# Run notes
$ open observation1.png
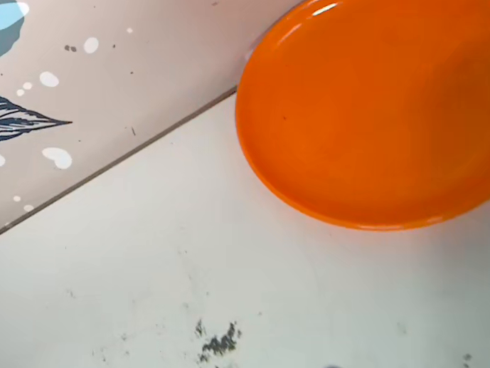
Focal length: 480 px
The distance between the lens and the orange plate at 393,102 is 12 inches.
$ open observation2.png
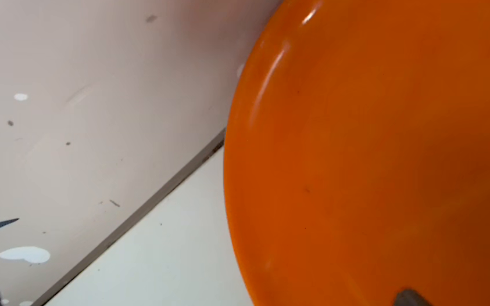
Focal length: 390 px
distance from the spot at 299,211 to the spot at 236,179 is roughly 1 inch
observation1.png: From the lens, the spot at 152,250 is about 13 inches away.
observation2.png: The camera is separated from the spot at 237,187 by 6 inches.
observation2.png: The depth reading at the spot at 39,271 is 9 inches.
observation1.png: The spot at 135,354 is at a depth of 12 inches.
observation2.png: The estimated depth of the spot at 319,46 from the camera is 6 inches.
